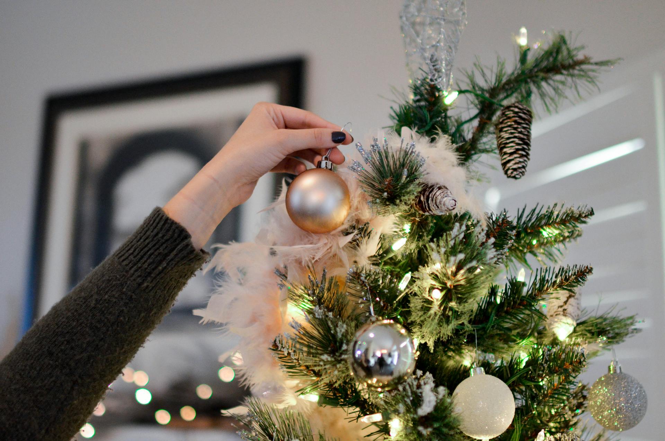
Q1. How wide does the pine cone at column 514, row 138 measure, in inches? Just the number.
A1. 1.5

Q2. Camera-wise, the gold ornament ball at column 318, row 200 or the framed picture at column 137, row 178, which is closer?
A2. gold ornament ball

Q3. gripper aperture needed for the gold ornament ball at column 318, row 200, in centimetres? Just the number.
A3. 6.3

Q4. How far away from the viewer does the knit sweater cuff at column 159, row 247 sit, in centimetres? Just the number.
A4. 60.2

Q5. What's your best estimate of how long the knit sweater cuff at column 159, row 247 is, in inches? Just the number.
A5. 3.7

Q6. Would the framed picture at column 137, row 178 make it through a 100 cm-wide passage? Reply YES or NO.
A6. YES

